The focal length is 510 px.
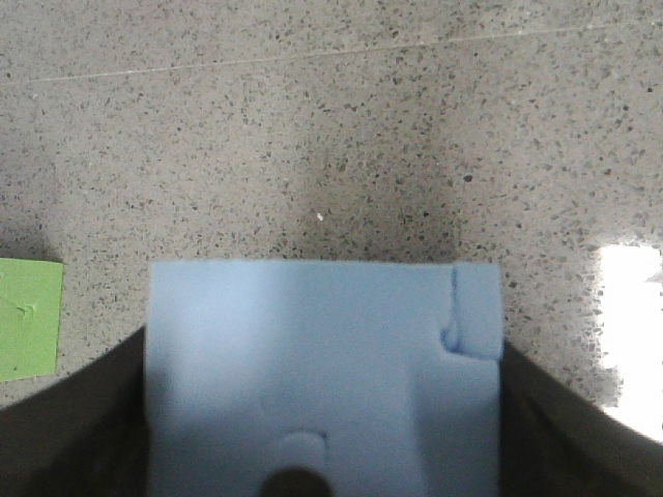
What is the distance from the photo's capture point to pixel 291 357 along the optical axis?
0.084 metres

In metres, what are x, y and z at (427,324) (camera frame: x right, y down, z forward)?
(0.016, 0.017, 0.087)

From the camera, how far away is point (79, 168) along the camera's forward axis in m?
0.289

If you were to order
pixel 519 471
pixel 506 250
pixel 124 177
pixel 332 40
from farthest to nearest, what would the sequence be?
pixel 124 177 > pixel 332 40 > pixel 506 250 > pixel 519 471

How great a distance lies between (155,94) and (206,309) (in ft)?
0.731

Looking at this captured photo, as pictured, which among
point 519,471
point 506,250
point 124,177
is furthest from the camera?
point 124,177

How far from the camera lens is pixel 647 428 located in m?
0.181

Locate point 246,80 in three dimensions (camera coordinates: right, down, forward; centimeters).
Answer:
(-4.4, -7.4, 25.9)

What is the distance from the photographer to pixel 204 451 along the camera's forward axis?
82 mm

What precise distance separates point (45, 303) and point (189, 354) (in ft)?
0.740

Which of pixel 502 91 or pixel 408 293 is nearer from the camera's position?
pixel 408 293

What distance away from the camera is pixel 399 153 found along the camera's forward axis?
0.743ft

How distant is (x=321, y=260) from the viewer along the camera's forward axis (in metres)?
0.232

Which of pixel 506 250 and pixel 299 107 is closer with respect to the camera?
pixel 506 250

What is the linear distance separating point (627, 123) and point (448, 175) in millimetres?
70

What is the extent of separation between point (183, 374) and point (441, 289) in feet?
0.150

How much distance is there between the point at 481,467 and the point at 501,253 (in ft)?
0.432

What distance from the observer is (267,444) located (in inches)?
3.24

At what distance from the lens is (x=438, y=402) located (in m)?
0.084

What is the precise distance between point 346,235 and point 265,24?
4.67 inches

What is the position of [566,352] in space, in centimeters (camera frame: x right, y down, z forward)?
(8.8, 4.8, 19.3)

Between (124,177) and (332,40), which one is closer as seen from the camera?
(332,40)

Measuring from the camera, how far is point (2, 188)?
30.7cm
